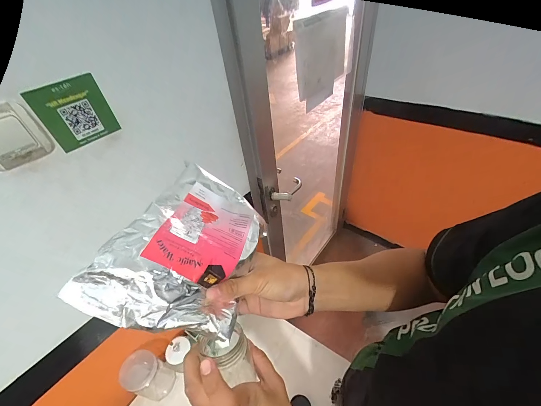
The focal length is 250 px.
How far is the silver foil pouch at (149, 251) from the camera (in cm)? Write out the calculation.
Edges: (244, 197), (118, 327)
True size ~ 23.8 cm
Size in the image = sqrt((244 - 118)**2 + (327 - 197)**2) = 181 px
Depth = focal length * true size / size in the image = 250 * 23.8 / 181 = 32.9 cm
